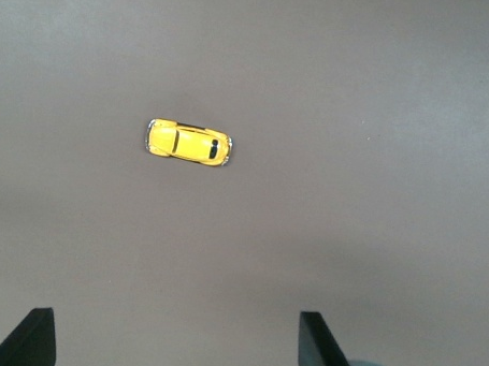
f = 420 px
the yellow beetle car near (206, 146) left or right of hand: right
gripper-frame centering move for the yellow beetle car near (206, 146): 0.01 meters right, then 0.05 meters up
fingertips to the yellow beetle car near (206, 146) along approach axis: 0.38 meters
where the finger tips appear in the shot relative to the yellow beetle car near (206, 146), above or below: below
